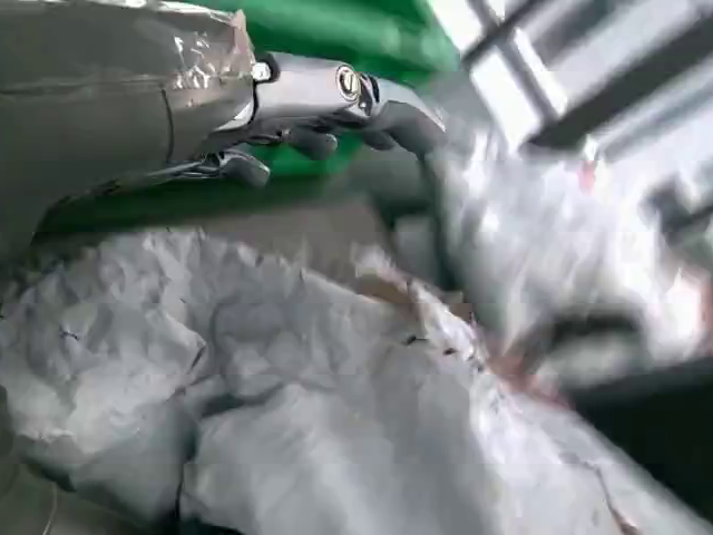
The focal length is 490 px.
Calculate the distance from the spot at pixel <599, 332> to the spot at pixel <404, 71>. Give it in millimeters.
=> 189 millimeters.
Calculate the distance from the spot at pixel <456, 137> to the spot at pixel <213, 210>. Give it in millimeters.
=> 206 millimeters.
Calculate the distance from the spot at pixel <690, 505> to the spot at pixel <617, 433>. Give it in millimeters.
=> 32 millimeters.
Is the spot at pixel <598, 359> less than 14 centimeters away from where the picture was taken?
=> Nope.
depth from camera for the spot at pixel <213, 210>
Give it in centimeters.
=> 22.7 centimeters.
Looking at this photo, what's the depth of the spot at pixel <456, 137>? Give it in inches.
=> 14.2 inches.
